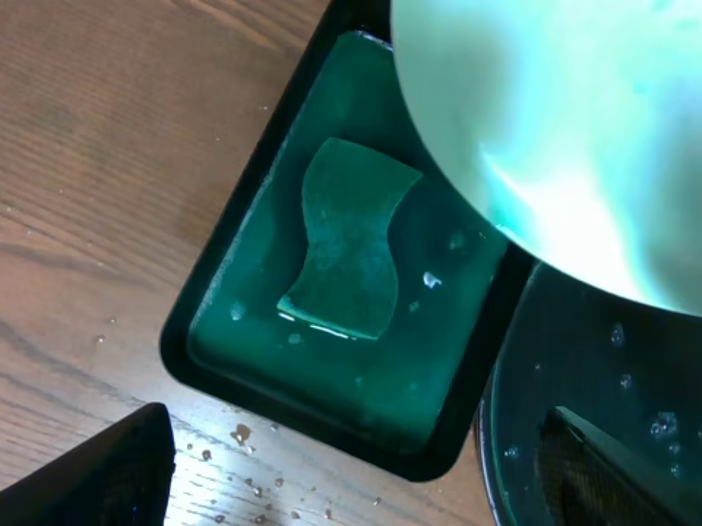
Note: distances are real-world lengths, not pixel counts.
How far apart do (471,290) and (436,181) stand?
0.08m

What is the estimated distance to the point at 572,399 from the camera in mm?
329

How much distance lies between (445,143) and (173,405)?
22.8 centimetres

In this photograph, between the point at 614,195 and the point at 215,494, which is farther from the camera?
the point at 215,494

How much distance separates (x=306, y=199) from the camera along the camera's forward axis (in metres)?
0.30

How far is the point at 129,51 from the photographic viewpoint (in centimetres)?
31.4

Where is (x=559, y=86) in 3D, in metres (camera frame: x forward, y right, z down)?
(0.160, 0.071, -0.060)

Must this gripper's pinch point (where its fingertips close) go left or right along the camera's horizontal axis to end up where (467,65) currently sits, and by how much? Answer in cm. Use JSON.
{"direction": "right", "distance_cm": 4.1}

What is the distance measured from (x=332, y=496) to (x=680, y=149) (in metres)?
0.27

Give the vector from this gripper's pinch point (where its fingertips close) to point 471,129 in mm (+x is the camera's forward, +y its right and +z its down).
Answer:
(89, 47, -86)

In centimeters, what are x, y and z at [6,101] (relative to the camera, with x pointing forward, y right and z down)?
(30.1, -21.9, -10.3)

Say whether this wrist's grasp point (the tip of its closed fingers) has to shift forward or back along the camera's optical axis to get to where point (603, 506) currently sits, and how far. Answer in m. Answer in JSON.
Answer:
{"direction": "back", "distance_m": 0.022}

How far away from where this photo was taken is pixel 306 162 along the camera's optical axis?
0.32 m

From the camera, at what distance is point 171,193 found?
30.8 centimetres

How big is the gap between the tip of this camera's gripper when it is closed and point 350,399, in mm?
221

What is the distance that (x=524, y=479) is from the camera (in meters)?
0.32

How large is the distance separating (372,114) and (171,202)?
0.15 meters

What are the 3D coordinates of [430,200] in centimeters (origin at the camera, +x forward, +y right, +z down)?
(33.0, 5.6, -4.3)

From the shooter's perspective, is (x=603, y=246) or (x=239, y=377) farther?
(x=239, y=377)

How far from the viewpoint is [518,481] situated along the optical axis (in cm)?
31.8

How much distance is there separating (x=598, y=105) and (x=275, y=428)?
252 mm

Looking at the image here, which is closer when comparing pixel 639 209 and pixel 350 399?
pixel 639 209

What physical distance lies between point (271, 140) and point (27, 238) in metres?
0.16

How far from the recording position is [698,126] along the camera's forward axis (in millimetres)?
153

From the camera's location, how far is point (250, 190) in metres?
0.31
